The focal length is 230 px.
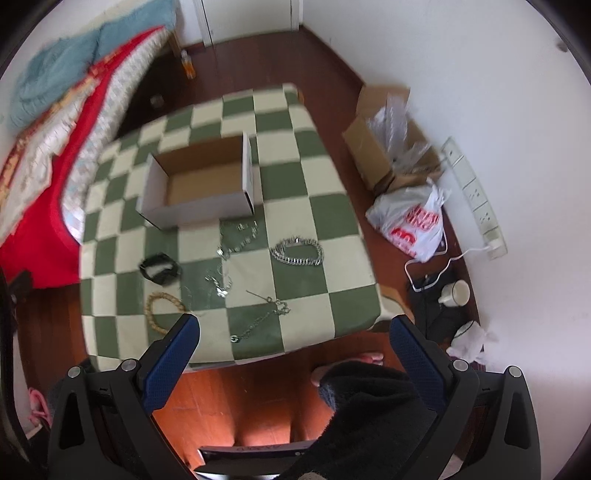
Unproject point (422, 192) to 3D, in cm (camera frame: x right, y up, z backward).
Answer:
(42.0, 19.2, -64.2)

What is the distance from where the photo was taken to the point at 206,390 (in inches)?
25.34

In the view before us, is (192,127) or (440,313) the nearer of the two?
(192,127)

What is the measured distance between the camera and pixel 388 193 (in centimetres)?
75.3

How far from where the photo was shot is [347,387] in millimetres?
375

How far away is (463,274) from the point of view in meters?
0.693

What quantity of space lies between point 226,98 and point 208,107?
49mm

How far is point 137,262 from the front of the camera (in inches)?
13.09

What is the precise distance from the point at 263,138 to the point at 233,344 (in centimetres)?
36.9

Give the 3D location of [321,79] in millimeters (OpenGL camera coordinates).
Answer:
(173, 1061, -1105)

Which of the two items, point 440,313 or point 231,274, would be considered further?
point 440,313

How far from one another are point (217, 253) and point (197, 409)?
67.5 centimetres

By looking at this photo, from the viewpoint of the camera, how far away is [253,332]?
304mm

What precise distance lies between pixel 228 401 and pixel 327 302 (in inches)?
24.00

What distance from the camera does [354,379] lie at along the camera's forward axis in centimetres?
39.1

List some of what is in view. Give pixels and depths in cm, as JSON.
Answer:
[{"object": "open box", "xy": [200, 185], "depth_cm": 37.1}, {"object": "checkered table", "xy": [332, 229], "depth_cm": 34.8}]

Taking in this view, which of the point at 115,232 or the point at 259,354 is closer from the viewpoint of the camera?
the point at 259,354

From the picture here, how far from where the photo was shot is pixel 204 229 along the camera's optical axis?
1.143ft
